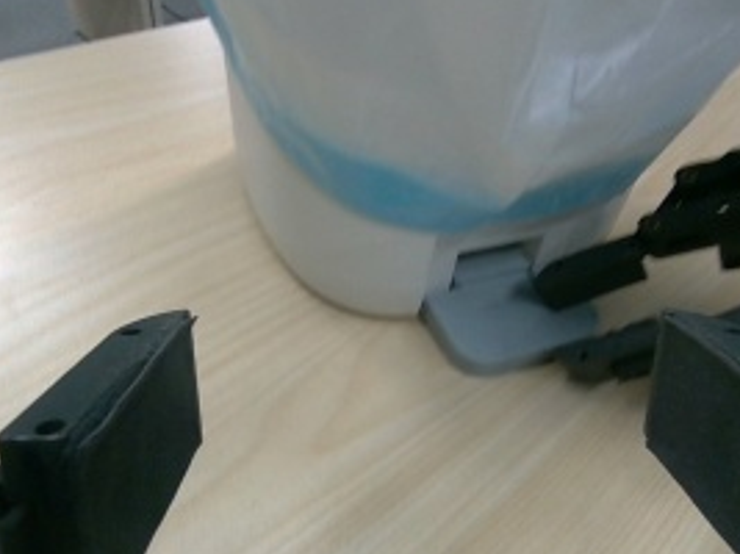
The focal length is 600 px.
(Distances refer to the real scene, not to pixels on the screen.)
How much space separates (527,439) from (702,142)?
0.972 feet

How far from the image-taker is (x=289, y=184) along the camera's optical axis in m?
0.227

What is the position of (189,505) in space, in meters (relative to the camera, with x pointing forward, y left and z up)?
(0.186, 0.056, -0.071)

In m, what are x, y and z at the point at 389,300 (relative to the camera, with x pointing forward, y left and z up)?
(0.240, -0.008, -0.010)

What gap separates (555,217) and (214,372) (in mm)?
148

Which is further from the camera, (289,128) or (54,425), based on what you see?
(289,128)

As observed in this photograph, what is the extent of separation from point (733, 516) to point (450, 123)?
0.122 meters

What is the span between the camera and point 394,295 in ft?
0.779

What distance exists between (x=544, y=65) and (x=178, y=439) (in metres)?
0.121

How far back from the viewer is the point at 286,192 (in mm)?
232

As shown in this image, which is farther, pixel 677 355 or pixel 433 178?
pixel 433 178

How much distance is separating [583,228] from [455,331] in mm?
77

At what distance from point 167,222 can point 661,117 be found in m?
0.212

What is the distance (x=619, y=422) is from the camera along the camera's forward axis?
0.224m

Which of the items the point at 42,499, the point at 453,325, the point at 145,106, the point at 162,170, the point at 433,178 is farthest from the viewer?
the point at 145,106

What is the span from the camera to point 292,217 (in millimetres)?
239

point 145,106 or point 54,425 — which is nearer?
point 54,425

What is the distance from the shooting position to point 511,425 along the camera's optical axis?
0.718 feet

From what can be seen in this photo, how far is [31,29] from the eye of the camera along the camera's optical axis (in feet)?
6.374

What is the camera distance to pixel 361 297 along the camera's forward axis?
0.242 metres

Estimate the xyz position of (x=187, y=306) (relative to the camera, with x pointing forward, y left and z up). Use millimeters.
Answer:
(247, 75, -12)

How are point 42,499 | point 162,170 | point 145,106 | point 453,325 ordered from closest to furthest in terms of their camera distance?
1. point 42,499
2. point 453,325
3. point 162,170
4. point 145,106

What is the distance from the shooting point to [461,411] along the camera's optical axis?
0.222 meters
